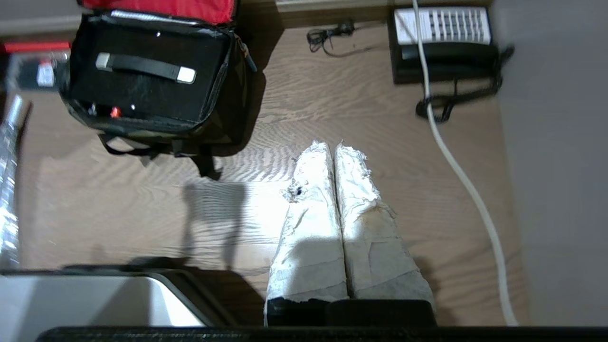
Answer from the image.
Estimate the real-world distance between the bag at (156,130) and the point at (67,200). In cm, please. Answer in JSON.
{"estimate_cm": 34}
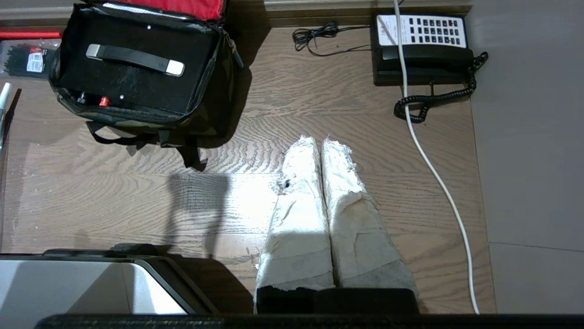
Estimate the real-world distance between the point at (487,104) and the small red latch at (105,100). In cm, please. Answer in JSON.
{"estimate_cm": 75}
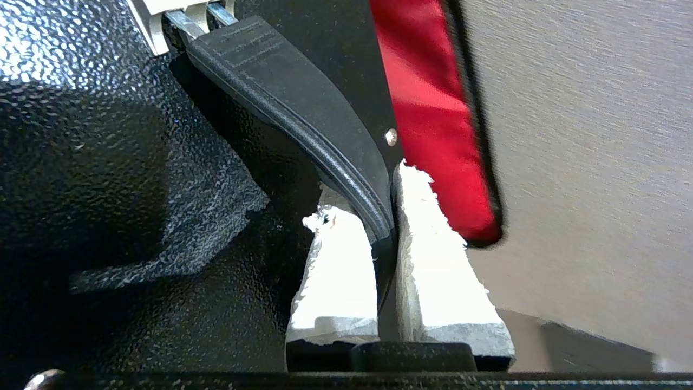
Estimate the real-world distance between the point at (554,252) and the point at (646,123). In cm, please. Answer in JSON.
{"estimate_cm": 13}
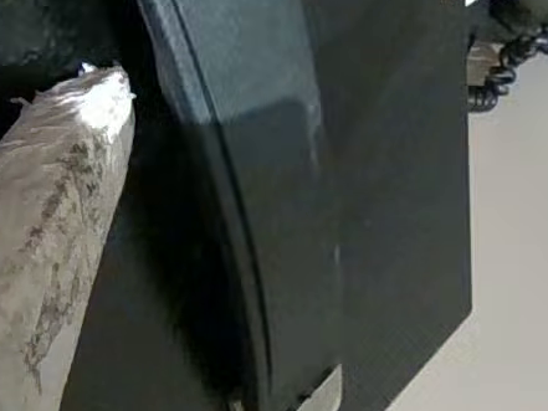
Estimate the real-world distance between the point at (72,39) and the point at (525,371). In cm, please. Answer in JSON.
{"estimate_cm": 39}
